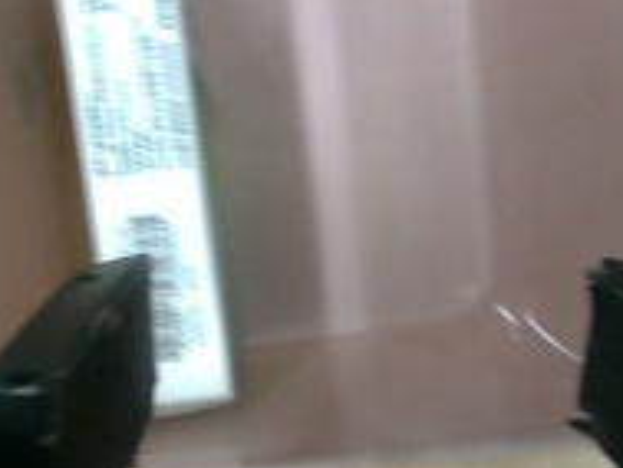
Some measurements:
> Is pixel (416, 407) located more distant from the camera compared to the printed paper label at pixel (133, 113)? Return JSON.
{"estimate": true}
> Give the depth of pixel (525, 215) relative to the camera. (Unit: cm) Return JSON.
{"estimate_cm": 27.3}
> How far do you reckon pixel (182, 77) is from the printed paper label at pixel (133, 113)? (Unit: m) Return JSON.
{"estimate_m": 0.015}
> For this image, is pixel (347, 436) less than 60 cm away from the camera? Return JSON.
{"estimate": true}
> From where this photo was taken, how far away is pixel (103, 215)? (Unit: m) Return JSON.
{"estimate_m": 0.175}
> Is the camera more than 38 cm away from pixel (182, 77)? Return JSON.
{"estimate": false}
